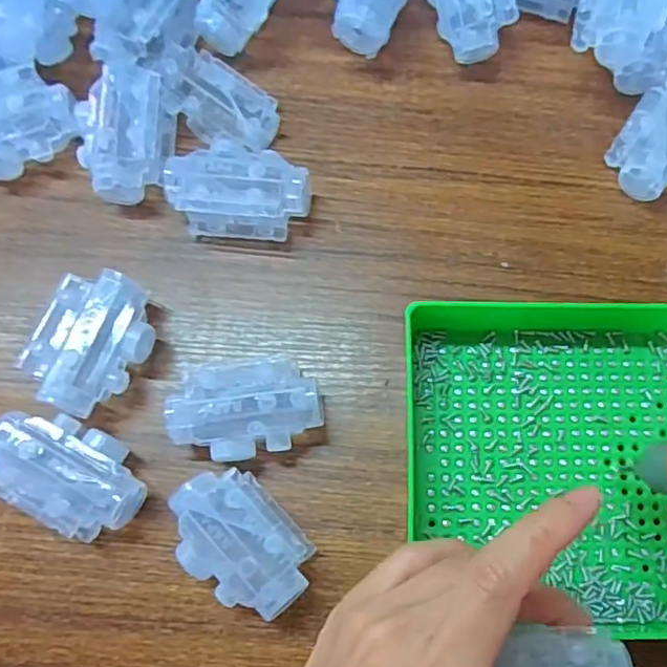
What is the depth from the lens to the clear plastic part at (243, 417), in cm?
29.1
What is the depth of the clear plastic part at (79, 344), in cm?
29.2
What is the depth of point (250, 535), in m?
0.26
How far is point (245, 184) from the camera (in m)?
0.29
